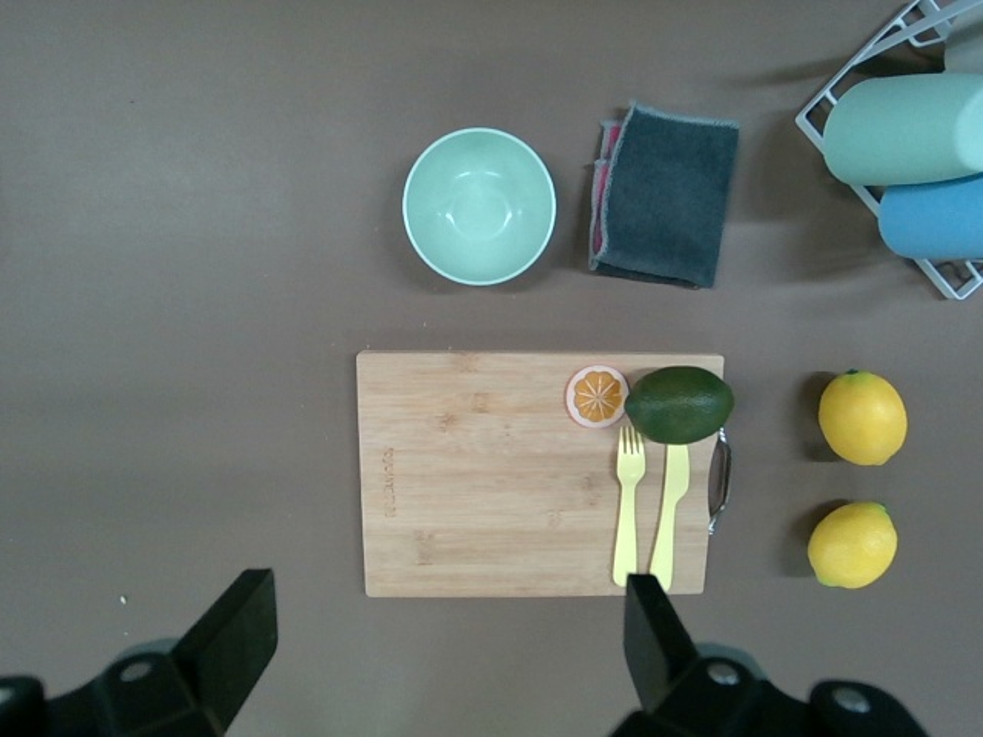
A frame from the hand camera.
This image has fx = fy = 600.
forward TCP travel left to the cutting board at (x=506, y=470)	38.1 cm.
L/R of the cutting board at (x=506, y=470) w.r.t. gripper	Right.
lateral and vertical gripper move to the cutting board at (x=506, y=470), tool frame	2.4 cm to the right, then 7.7 cm down.
